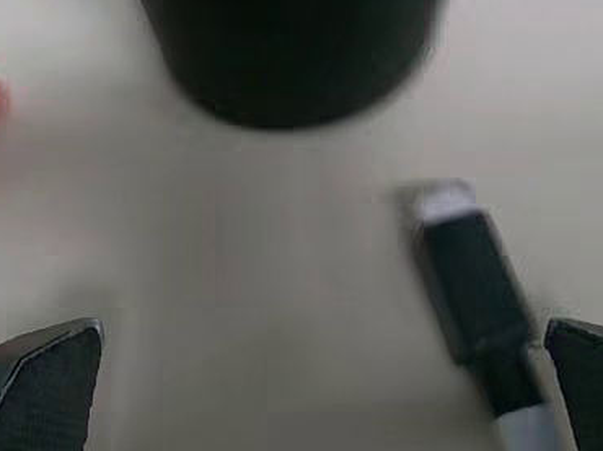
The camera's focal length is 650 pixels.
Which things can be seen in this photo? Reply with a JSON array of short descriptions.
["dark rounded object", "black stick-like object with pale ends", "two gripper fingers", "small reddish patch", "pale surface"]
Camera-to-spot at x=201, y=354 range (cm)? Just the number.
10.9
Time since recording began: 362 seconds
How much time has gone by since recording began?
362 seconds have gone by since recording began.
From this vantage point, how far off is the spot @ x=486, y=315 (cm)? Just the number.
11.0
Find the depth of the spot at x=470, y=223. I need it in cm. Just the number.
11.9
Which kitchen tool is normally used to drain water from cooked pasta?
A colander
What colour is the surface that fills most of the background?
Pale grey
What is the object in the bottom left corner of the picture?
It is a dark gripper finger.
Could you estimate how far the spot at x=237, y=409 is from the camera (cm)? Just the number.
10.4
